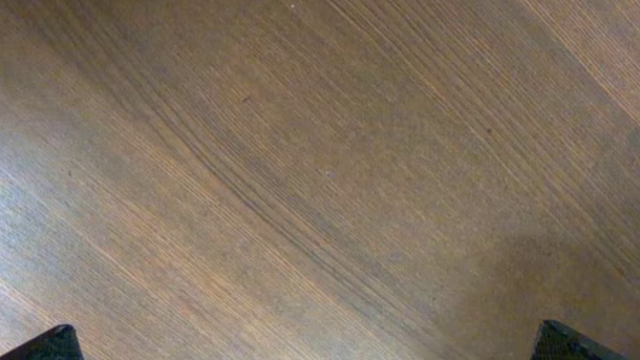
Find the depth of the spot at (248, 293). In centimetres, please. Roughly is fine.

38 cm

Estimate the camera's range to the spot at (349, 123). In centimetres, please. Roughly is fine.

37 cm

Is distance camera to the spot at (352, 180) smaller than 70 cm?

yep

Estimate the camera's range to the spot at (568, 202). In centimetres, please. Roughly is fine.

39 cm

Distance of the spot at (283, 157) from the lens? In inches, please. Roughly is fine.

15 in

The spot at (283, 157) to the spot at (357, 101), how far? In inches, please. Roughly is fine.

3 in

